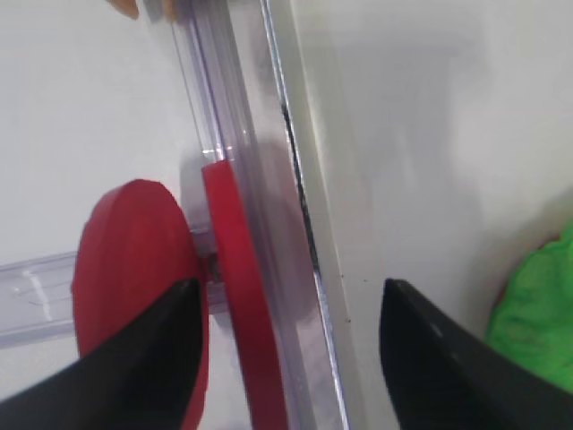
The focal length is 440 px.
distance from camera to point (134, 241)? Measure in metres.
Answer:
about 0.119 m
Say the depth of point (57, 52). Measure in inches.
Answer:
about 6.7 in
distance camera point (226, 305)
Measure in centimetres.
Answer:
about 18.7 cm
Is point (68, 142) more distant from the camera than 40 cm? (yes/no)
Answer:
no
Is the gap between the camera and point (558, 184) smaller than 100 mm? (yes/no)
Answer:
no
